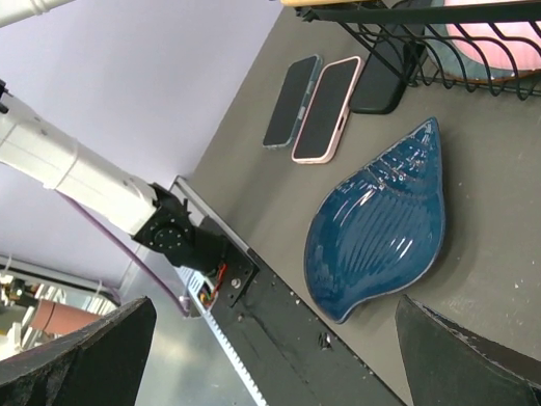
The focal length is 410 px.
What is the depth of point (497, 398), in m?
0.08
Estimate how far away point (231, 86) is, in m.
0.83
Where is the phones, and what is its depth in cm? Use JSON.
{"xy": [326, 108], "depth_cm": 54.8}
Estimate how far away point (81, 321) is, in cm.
86.6
